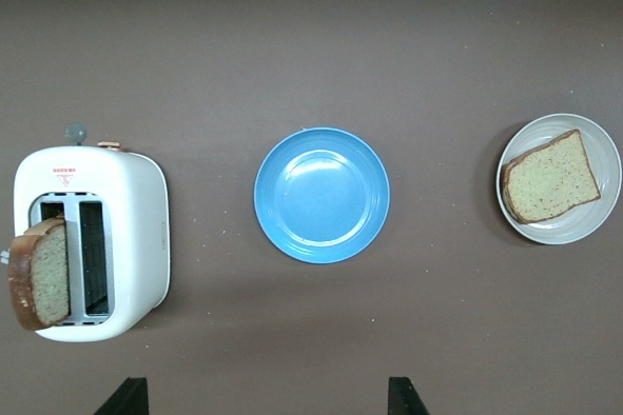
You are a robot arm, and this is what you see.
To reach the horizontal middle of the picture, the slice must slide right.
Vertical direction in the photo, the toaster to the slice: down.
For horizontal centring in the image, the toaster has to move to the right.
